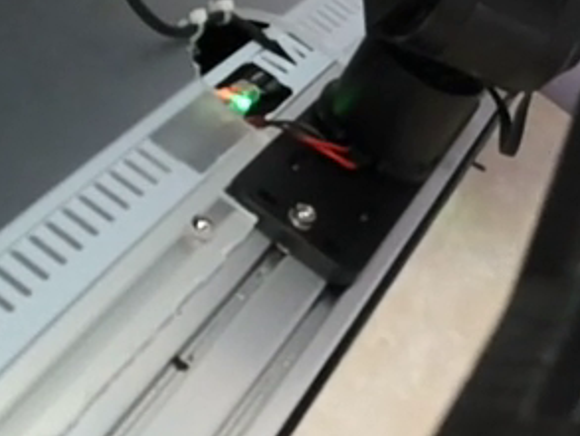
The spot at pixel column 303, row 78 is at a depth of 0.534m.
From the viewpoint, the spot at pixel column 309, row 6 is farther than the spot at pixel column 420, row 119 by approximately 0.120m.
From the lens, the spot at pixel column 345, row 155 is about 0.478m away.
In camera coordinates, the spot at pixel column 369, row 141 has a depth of 0.477m.
